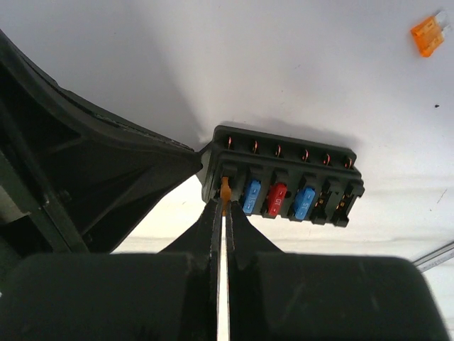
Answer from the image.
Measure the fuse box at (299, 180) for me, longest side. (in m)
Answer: ~0.099m.
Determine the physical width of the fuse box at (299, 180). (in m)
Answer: ~0.049m.
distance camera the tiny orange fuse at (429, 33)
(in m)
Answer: ~0.154m.
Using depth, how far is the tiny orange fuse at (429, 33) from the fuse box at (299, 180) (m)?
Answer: ~0.109m.
